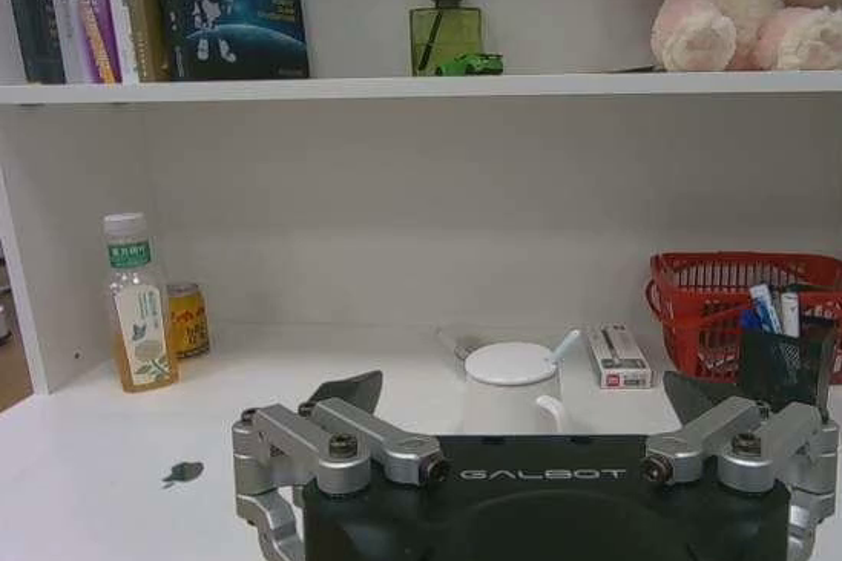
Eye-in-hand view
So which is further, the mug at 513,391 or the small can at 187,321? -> small can
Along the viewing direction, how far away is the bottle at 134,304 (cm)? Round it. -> 67
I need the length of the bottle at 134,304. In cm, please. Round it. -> 20
